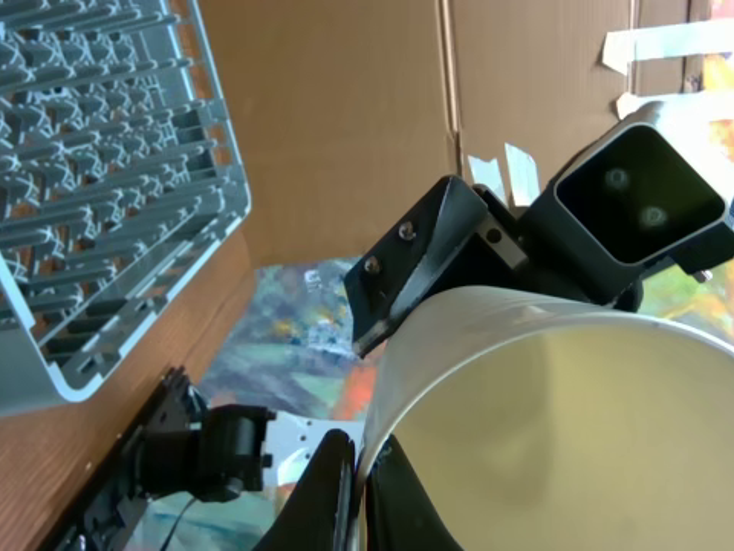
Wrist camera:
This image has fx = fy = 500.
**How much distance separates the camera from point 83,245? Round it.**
Somewhere near 50cm.

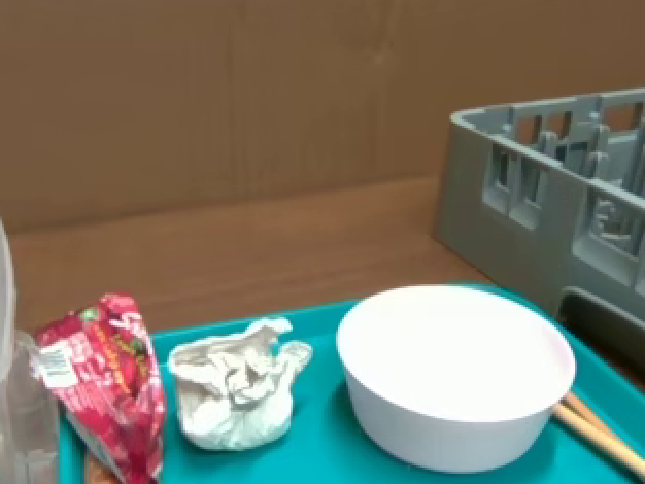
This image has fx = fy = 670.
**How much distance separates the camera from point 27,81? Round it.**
Somewhere near 54cm.

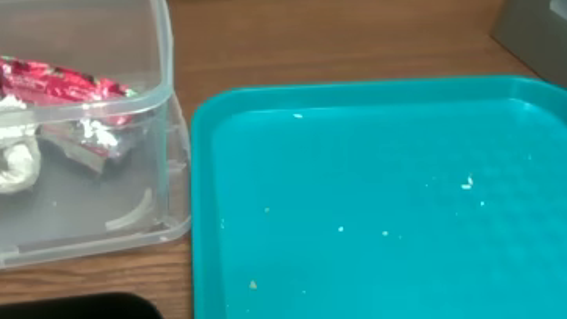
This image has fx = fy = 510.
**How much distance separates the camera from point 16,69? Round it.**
Somewhere near 35cm.

